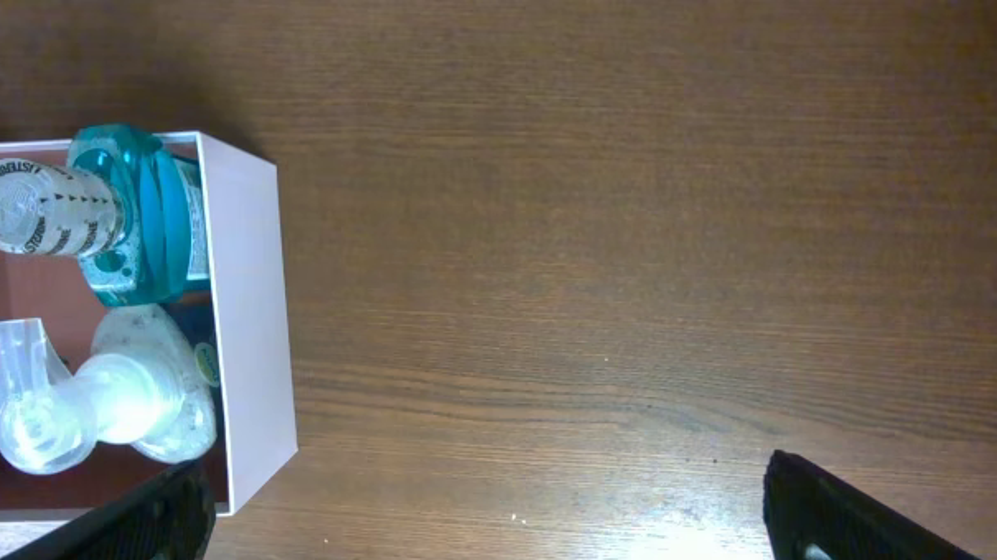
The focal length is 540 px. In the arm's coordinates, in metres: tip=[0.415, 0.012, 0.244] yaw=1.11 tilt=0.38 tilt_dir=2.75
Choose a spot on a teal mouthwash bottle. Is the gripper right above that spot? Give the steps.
Teal mouthwash bottle: at (107, 211)
Spot straight below the gripper: (480, 330)
Gap right in the picture ≈ -0.140 m
Gap up in the picture ≈ 0.061 m
Picture right, in the arm's axes = (cos(yaw), sin(yaw)) = (cos(1.11), sin(1.11)) = (0.445, 0.896)
Picture up, in the arm's axes = (-sin(yaw), cos(yaw)) = (-0.896, 0.445)
Move = gap right · picture right + gap up · picture up = -0.140 · (0.445, 0.896) + 0.061 · (-0.896, 0.445) = (-0.117, -0.098) m
New position = tip + move = (0.415, 0.012) + (-0.117, -0.098) = (0.298, -0.086) m
Distance to move = √((-0.117)² + (-0.098)²) = 0.153 m
Lined up (within 0.02 m)? 0.153 ≥ 0.02, so no
